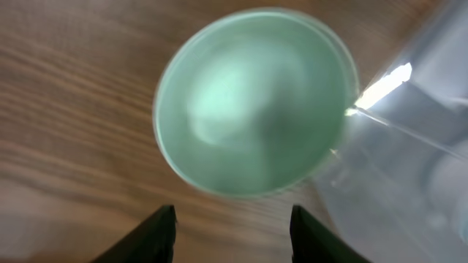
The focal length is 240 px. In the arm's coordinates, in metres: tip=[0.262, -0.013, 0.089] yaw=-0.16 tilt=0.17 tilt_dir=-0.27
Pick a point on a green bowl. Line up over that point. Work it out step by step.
Green bowl: at (257, 92)
Spot straight below the gripper: (212, 116)
Offset right in the picture ≈ 0.035 m
Offset up in the picture ≈ 0.018 m
Picture right, in the arm's axes = (cos(yaw), sin(yaw)) = (cos(-0.16), sin(-0.16)) = (0.987, -0.159)
Picture up, in the arm's axes = (-sin(yaw), cos(yaw)) = (0.159, 0.987)
Move = offset right × picture right + offset up × picture up = 0.035 × (0.987, -0.159) + 0.018 × (0.159, 0.987) = (0.037, 0.012) m
Goal = tip + move = (0.262, -0.013) + (0.037, 0.012) = (0.299, -0.001) m
Distance to move = √(0.037² + 0.012²) = 0.039 m
Lined up before moving (within 0.02 m)? 0.039 ≥ 0.02, so no
